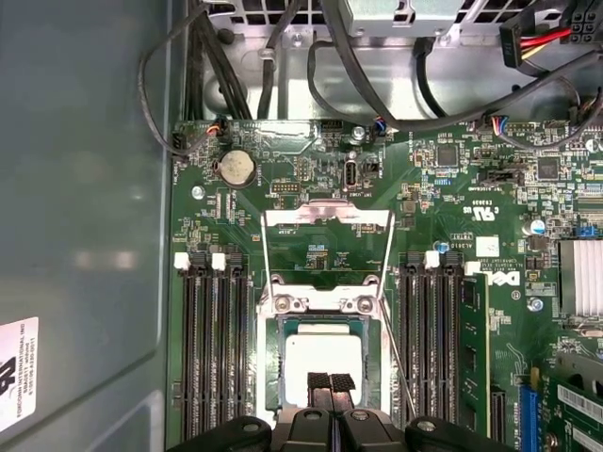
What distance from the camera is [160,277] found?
212mm

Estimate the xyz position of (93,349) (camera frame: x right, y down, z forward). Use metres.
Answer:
(-0.084, 0.048, 0.148)

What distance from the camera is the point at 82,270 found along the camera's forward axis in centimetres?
14.2

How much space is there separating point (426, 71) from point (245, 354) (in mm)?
206

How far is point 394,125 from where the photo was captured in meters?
0.201

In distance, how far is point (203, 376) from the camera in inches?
8.38

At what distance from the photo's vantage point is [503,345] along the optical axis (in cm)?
21.1

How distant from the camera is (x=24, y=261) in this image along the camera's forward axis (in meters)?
0.113

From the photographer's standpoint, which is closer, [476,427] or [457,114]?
[476,427]

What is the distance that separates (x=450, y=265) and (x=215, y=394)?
0.151 metres

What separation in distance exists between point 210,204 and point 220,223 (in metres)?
0.013

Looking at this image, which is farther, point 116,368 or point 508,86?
point 508,86

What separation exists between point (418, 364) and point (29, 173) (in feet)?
0.660

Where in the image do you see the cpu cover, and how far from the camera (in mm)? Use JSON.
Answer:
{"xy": [328, 217], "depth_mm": 217}

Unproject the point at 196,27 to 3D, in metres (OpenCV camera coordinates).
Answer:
(-0.065, -0.127, 0.230)

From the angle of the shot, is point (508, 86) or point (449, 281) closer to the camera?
point (449, 281)

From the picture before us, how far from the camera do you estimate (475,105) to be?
0.232 m

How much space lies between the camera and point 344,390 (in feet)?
0.451
